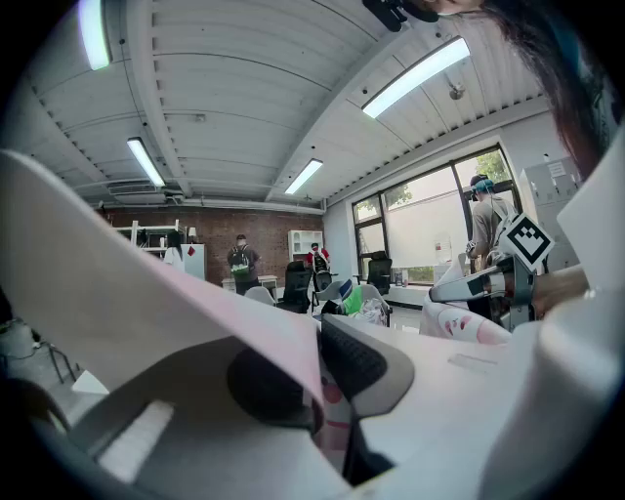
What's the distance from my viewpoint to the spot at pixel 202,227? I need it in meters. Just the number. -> 2.94
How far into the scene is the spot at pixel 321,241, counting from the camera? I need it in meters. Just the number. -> 4.34
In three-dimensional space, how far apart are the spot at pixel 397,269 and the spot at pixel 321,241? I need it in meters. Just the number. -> 2.21
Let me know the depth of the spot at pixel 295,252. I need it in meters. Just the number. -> 3.86
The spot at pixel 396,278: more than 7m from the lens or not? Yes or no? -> no
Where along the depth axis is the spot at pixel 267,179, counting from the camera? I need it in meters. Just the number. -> 2.91
